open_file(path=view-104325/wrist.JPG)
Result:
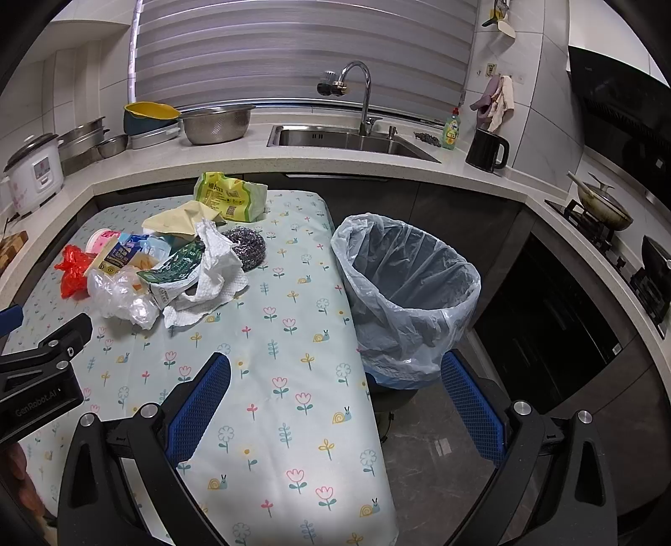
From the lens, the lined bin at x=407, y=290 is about 56.7 cm away.
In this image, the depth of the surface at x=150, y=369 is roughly 23.0 cm.
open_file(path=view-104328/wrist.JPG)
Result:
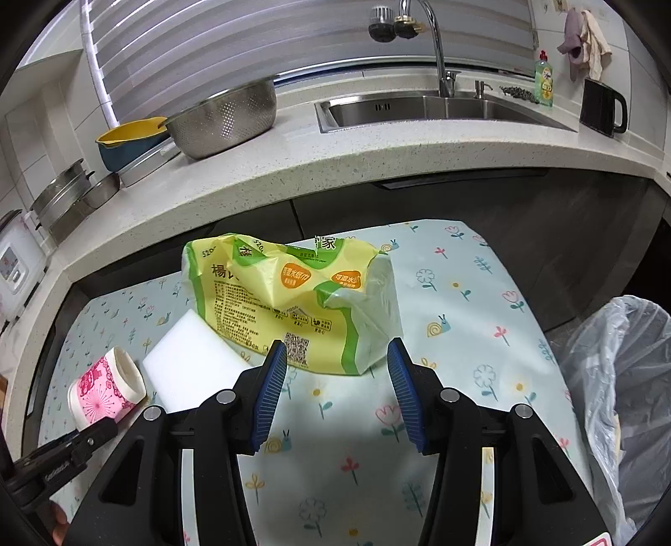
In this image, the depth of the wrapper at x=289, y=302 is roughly 13.0 cm.
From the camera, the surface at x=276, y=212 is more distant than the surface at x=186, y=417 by 25.1 cm.
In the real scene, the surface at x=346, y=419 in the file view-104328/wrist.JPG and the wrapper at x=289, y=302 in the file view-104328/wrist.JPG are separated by 8.1 cm, point to point.
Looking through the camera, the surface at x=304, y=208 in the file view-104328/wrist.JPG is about 31.9 cm away.
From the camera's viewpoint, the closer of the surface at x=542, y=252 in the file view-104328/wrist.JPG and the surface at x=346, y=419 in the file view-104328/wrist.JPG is the surface at x=346, y=419 in the file view-104328/wrist.JPG.
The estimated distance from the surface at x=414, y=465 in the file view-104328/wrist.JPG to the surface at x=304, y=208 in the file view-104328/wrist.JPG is 29.5 cm.
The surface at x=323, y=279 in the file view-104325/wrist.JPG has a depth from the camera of 36.9 cm.
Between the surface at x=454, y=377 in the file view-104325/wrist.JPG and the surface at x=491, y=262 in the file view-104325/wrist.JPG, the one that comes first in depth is the surface at x=454, y=377 in the file view-104325/wrist.JPG.
